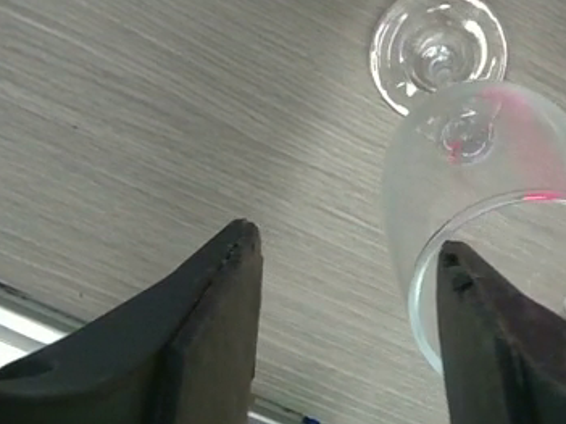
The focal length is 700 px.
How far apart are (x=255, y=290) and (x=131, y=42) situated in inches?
8.63

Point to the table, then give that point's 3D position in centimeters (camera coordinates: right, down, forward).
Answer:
[165,16], at (-5.5, -9.2, 33.2)

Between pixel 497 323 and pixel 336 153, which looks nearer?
pixel 497 323

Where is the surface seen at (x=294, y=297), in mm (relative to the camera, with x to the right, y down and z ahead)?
(7, 45, 379)

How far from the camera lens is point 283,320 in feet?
1.260

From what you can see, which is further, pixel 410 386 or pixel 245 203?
pixel 410 386

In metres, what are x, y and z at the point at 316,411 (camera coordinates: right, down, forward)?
(0.021, 0.113, 0.403)

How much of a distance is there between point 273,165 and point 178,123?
0.051m

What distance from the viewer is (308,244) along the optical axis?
1.203 ft

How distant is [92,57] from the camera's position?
13.46 inches

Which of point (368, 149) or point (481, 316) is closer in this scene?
point (481, 316)

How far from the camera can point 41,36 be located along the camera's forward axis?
0.341 m

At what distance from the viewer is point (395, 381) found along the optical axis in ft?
1.285

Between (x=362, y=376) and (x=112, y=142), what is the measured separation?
184 millimetres

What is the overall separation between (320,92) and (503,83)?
89mm

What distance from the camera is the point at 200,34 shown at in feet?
1.092

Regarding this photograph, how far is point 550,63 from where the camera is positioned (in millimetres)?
321

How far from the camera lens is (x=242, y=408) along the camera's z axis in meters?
0.140

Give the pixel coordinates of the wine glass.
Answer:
(520,200)
